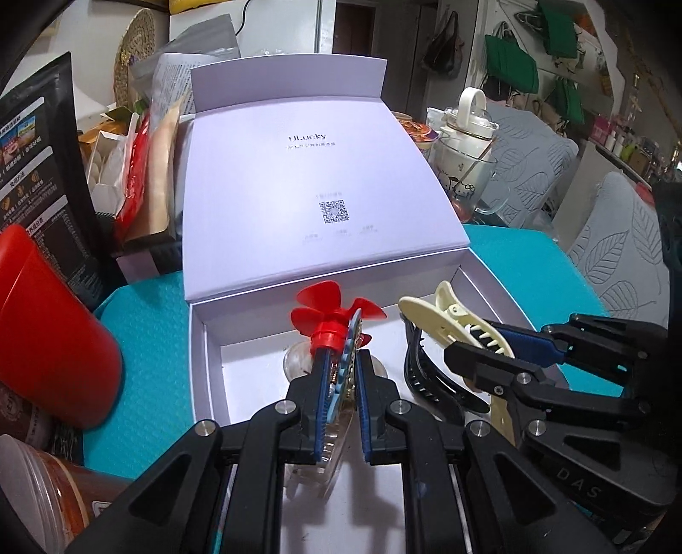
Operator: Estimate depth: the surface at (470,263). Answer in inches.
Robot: It's about 8.0 in away.
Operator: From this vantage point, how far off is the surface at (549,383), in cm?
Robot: Approximately 7.8 cm.
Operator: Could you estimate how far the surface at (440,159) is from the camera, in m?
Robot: Its depth is about 0.300 m.
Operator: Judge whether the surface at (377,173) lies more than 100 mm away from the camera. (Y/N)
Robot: Y.
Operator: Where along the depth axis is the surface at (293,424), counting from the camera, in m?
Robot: The camera is 0.075 m from the surface at (293,424).
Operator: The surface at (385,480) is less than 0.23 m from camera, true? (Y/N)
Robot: Y.
